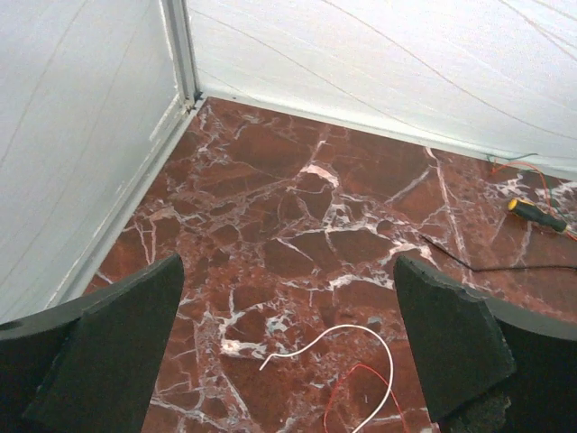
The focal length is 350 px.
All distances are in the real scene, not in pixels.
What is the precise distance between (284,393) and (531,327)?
34.7cm

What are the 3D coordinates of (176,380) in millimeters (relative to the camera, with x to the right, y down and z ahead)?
(-120, 172, 371)

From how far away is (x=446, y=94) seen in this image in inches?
21.97

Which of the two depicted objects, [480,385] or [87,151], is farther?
[87,151]

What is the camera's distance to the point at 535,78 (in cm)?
50.7

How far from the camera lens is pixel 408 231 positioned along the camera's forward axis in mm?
504

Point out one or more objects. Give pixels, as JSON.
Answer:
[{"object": "red strand", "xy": [359, 365]}]

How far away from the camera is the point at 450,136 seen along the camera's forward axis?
61.4 centimetres

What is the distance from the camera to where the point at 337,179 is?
1.805ft

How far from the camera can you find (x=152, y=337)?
117 mm

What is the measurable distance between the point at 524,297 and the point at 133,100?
2.007 ft

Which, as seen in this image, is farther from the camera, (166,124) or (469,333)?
(166,124)

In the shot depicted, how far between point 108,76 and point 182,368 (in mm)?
374

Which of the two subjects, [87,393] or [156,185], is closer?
[87,393]

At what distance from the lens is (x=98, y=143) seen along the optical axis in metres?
0.468

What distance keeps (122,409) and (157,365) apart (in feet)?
0.083

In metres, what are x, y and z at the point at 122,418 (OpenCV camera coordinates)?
(-0.046, 0.055, 0.096)

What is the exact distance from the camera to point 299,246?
0.476m
